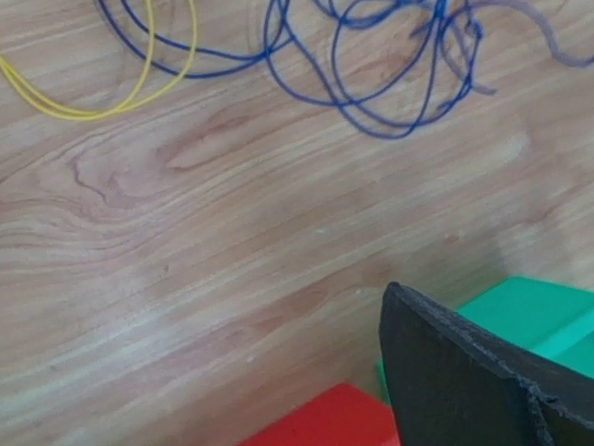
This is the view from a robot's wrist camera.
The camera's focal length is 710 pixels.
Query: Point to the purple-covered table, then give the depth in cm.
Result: no purple-covered table in view
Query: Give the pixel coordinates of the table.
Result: <132, 207>
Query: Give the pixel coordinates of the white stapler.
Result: no white stapler visible
